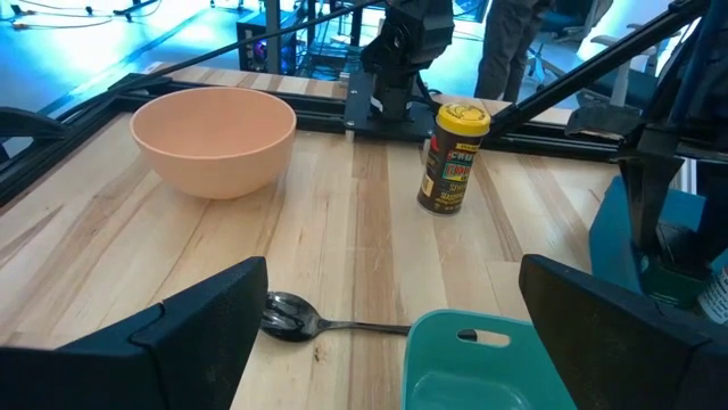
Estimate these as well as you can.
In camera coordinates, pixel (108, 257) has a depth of 30.2 cm.
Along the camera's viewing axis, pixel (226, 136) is 41.6 cm out.
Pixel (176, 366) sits 6.3 cm from the camera.
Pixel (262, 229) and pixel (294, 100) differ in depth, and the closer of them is pixel (262, 229).
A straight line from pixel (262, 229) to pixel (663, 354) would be 32.4 cm long.
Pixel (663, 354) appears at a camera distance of 6.2 cm.
